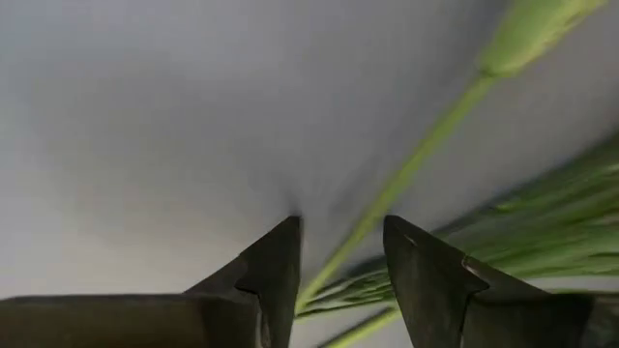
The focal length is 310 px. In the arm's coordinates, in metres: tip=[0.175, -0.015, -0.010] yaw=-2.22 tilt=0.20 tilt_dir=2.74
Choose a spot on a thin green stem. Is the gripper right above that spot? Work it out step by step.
Thin green stem: pixel (406, 174)
Spot straight below the gripper: (340, 224)
Offset right in the image ≈ 0.021 m
Offset up in the image ≈ 0.021 m
Image right, in the arm's axes = (cos(yaw), sin(yaw)) = (cos(-2.22), sin(-2.22)) = (-0.605, -0.797)
Image up, in the arm's axes = (-sin(yaw), cos(yaw)) = (0.797, -0.605)
Move = offset right · image right + offset up · image up = 0.021 · (-0.605, -0.797) + 0.021 · (0.797, -0.605) = (0.004, -0.029) m
Goal = tip + move = (0.175, -0.015) + (0.004, -0.029) = (0.179, -0.044) m
Length of the move = √(0.004² + (-0.029)²) = 0.029 m
Lined up (within 0.02 m)? 0.029 ≥ 0.02, so no
